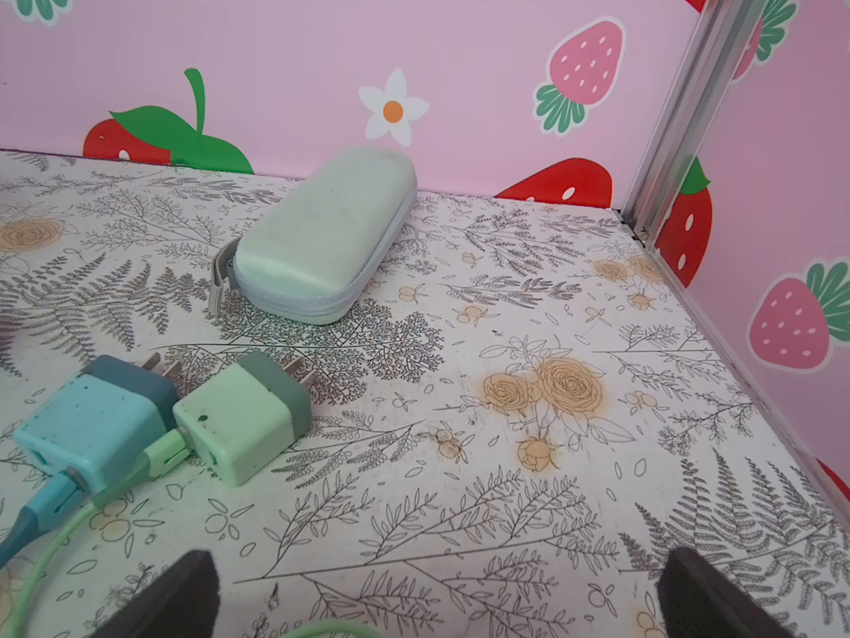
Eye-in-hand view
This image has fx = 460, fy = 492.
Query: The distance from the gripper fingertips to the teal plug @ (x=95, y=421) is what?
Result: Distance is 16.4 centimetres.
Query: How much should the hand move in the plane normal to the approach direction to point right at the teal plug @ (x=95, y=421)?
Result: Move 13.6 centimetres left and 3.1 centimetres down.
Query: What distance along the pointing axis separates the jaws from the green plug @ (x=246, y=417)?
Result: Roughly 9.6 centimetres.
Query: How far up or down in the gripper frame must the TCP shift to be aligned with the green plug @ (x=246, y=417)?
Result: You'd move 3.7 centimetres down.
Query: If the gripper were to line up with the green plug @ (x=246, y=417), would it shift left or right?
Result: Left for the green plug @ (x=246, y=417).
